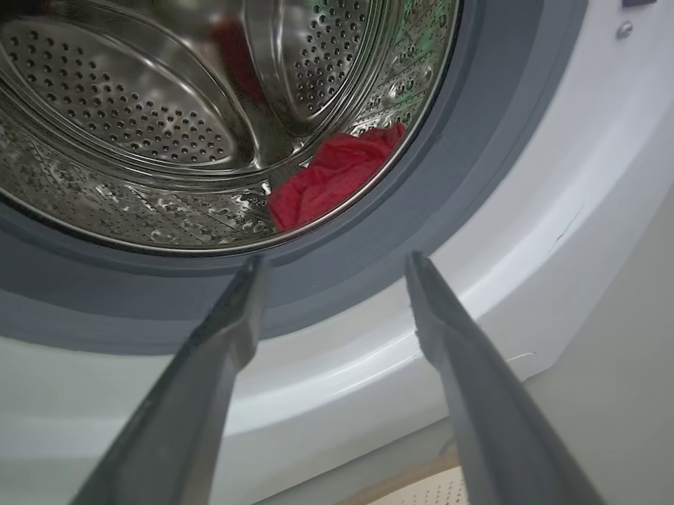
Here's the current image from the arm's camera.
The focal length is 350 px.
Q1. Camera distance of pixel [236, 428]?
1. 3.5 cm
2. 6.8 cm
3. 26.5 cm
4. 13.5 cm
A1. 3.

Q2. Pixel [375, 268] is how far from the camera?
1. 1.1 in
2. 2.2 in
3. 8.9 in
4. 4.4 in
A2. 3.

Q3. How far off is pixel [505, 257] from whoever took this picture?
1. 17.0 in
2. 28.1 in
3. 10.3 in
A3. 3.

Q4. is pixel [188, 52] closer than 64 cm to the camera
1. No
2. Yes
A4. 2.

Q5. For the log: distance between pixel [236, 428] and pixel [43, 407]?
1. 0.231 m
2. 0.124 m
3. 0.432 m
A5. 2.

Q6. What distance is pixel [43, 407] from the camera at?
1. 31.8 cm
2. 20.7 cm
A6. 2.

